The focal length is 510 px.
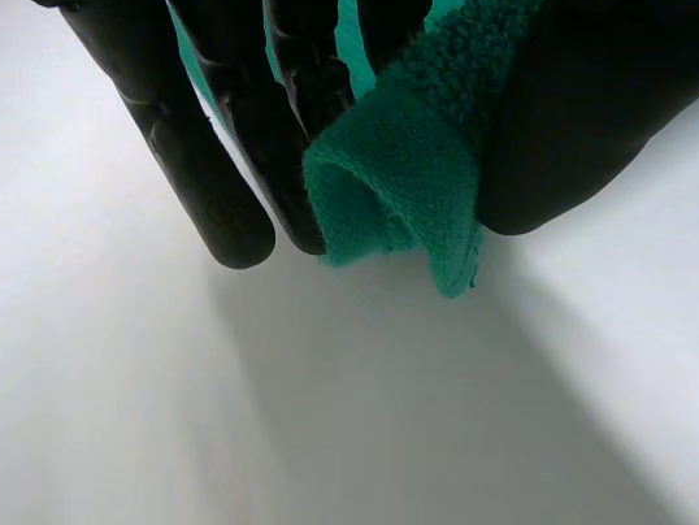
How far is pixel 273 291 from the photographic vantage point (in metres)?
0.193

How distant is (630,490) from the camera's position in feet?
0.434

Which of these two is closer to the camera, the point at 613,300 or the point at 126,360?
the point at 613,300

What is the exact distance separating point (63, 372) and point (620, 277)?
211mm

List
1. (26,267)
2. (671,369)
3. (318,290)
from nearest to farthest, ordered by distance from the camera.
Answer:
1. (671,369)
2. (318,290)
3. (26,267)

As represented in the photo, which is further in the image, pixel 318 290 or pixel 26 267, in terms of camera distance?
pixel 26 267

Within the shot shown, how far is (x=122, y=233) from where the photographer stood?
9.32 inches

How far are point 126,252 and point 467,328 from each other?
0.154 m

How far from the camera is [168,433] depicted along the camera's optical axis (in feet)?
0.606

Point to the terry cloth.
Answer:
(400, 191)

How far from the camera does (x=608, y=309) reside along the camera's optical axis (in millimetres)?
150

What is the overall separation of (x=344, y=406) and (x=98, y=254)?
0.141 meters

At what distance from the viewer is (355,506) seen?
0.503 ft

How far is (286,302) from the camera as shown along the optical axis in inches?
7.45

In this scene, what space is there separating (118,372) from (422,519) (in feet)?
0.421

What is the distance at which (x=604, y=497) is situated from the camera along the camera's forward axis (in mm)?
133

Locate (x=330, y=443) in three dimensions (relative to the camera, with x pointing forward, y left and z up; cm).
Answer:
(16.3, 0.6, -5.8)

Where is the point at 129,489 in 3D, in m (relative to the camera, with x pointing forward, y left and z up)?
(0.181, 0.077, -0.079)
